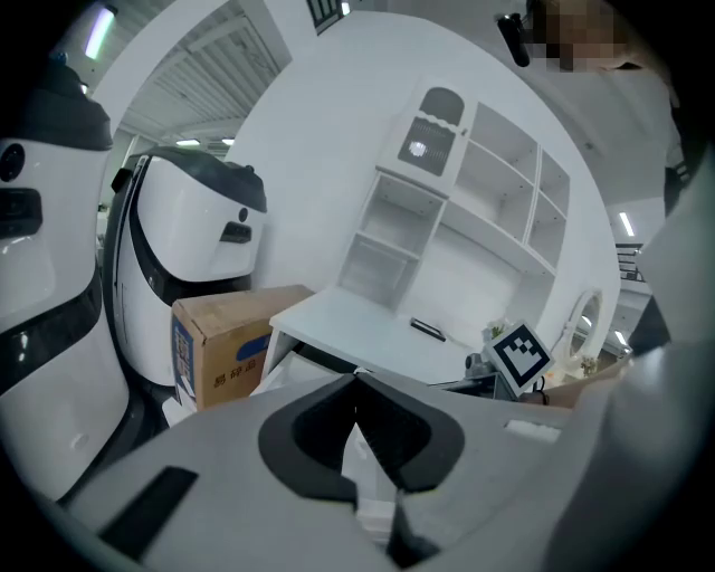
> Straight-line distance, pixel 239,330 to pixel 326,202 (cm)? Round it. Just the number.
75
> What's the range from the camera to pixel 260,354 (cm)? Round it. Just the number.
46
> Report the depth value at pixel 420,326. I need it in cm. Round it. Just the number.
64
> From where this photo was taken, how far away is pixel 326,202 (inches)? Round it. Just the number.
33
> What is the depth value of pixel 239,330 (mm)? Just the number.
345
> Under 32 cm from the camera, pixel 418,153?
Nope.
